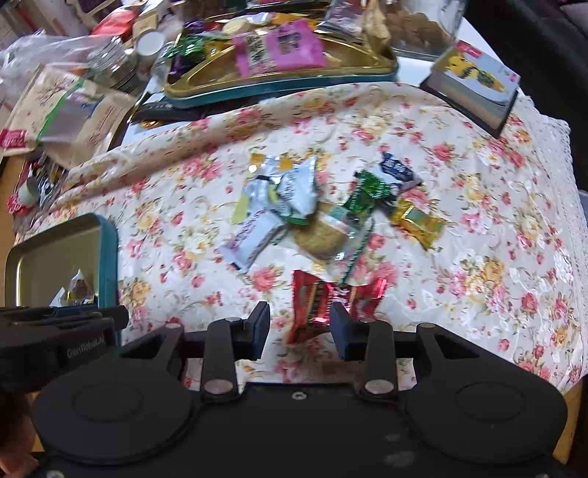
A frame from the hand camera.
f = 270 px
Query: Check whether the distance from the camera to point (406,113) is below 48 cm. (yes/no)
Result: Yes
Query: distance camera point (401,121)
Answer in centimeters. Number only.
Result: 28.3
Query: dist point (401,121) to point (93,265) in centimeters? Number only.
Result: 41.9
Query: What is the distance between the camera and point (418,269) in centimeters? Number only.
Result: 23.5
